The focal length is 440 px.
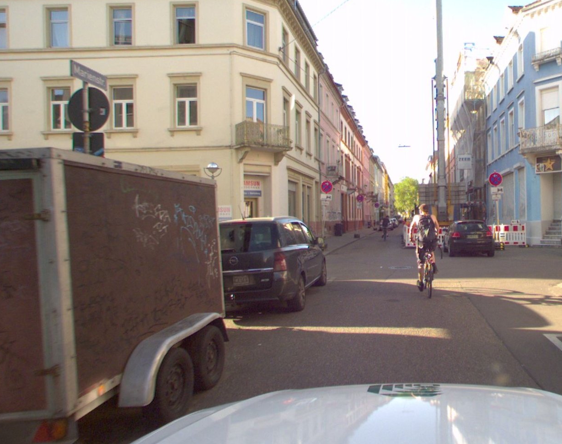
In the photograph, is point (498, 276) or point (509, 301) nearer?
point (509, 301)

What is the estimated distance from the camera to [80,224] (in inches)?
126

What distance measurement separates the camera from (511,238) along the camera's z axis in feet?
72.9

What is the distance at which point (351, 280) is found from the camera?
10.9 meters

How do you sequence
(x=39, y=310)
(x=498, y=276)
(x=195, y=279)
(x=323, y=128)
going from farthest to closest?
(x=323, y=128), (x=498, y=276), (x=195, y=279), (x=39, y=310)

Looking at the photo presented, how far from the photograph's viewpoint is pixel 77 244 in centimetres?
315

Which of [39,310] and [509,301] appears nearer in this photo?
[39,310]

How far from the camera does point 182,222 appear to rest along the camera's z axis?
15.0 ft

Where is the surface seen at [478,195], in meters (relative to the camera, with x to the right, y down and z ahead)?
(16.06, -2.19, 33.63)

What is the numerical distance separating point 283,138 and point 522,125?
12150 mm

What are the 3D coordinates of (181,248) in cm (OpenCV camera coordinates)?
(-86, 23, 454)

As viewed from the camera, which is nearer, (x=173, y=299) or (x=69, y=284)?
(x=69, y=284)

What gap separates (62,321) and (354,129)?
1929 inches

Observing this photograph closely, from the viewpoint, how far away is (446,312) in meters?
6.70

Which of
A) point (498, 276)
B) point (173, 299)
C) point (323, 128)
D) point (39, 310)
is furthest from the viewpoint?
point (323, 128)

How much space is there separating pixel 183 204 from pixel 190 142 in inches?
681

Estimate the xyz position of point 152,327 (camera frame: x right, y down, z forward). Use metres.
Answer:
(-0.95, 0.82, 3.94)

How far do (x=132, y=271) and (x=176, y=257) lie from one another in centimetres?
79

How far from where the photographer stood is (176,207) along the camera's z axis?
447 centimetres

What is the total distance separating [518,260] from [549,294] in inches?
224

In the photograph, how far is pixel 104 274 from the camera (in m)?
3.41

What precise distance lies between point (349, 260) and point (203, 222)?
1192 centimetres

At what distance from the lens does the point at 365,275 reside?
1146cm
